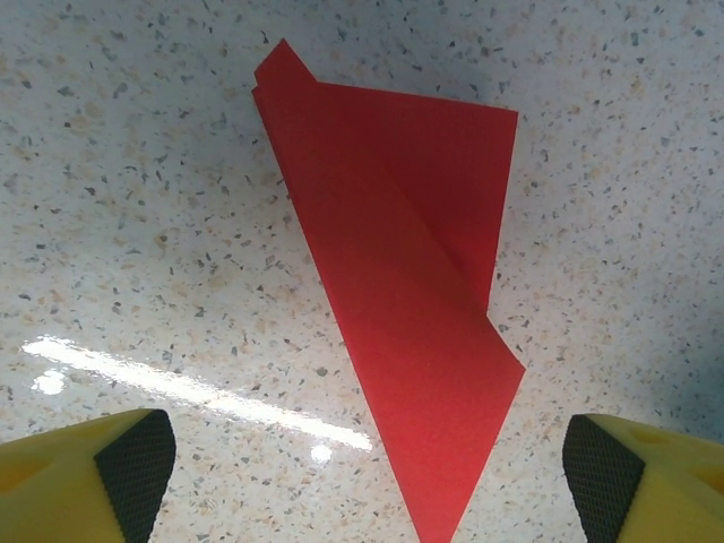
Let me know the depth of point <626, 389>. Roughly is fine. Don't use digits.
Nineteen centimetres.
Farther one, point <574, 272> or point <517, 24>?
Point <574, 272>.
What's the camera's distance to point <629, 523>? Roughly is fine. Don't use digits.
Seven centimetres.
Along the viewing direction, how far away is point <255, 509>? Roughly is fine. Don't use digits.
Sixteen centimetres.
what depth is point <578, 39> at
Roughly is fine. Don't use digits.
Fifteen centimetres.
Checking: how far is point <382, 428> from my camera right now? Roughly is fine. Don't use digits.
Sixteen centimetres.
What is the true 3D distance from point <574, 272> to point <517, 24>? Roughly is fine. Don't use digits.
Nine centimetres.
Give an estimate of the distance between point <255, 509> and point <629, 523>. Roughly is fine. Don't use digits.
Thirteen centimetres.
